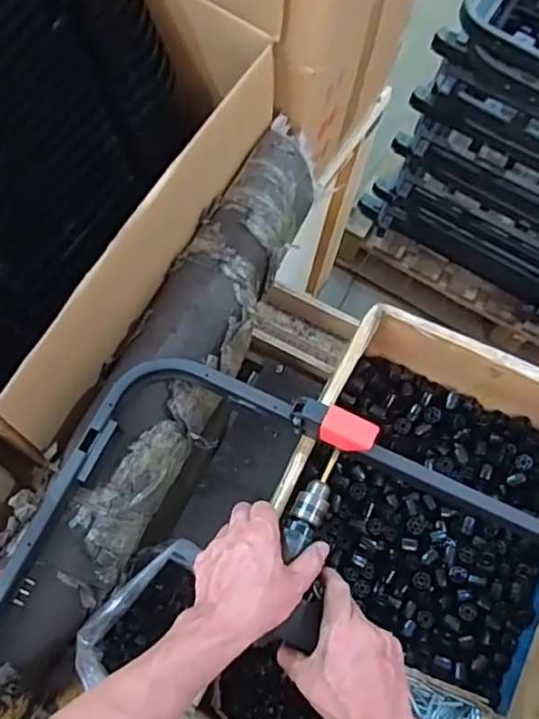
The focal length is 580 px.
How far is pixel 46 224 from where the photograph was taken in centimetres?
70.6

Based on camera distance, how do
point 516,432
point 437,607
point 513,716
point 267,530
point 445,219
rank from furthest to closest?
1. point 445,219
2. point 516,432
3. point 437,607
4. point 513,716
5. point 267,530

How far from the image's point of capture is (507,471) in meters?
0.76

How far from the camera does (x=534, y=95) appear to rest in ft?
3.89

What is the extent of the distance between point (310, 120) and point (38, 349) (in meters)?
0.50

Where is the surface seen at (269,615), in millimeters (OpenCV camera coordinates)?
(0, 222, 474)

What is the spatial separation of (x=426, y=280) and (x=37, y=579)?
4.363 feet

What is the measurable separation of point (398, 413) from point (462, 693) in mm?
345

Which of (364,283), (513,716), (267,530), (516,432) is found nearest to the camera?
(267,530)

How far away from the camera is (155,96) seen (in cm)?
77.3

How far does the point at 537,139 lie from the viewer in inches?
49.98

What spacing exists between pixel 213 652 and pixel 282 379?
1.632 feet

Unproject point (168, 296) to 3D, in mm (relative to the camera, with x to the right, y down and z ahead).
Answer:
(-120, -68, 704)

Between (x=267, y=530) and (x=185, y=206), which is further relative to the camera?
(x=185, y=206)

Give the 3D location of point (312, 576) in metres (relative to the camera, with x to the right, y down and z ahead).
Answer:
(0.040, 0.202, 0.516)

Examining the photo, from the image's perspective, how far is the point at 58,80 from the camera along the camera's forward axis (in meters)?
0.69

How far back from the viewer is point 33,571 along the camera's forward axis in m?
0.54

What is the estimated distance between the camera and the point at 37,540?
532 millimetres

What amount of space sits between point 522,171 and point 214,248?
1327mm

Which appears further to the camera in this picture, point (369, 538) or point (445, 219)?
point (445, 219)

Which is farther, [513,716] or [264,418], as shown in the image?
[264,418]

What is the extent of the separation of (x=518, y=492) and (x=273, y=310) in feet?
1.48

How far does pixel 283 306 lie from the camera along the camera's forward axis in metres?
0.96
